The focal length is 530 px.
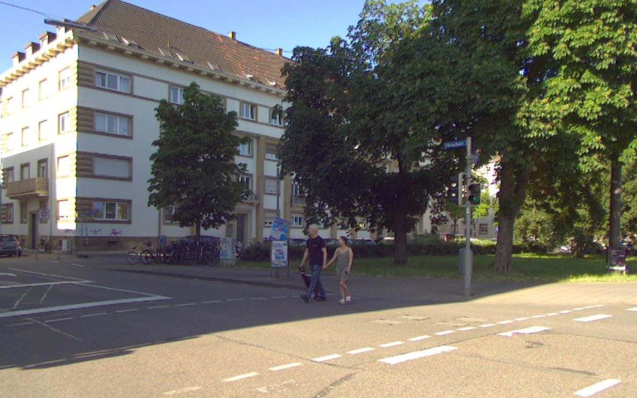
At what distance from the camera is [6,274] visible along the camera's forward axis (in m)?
17.4

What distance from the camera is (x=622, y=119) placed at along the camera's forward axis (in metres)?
18.0

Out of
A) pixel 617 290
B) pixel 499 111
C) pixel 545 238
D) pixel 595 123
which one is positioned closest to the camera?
pixel 617 290

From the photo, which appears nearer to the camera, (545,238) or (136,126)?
(136,126)

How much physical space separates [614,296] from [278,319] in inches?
391

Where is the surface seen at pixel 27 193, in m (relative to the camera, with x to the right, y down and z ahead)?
(-22.93, -0.50, 39.60)

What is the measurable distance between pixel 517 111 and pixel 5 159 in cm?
4457

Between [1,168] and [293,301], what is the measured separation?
44.9 metres

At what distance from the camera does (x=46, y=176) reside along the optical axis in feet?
127

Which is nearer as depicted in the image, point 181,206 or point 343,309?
point 343,309

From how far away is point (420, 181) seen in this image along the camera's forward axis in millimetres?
27512

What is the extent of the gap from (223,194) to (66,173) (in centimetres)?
1617

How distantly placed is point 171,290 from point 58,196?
2887 centimetres

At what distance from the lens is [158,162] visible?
2820 centimetres

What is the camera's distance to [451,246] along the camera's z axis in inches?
1658

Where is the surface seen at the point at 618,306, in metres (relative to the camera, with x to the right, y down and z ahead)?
(6.59, 2.32, 12.72)

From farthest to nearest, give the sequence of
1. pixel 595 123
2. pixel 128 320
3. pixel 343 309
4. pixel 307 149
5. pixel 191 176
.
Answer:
pixel 191 176, pixel 307 149, pixel 595 123, pixel 343 309, pixel 128 320

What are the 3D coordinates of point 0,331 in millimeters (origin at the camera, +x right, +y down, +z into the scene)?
(-5087, 2033, 7872)

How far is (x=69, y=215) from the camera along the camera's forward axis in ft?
118

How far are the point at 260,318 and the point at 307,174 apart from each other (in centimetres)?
1855

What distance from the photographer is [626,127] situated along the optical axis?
60.8 ft

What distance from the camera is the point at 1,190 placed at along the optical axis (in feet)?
151

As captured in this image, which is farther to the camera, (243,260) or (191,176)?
(191,176)
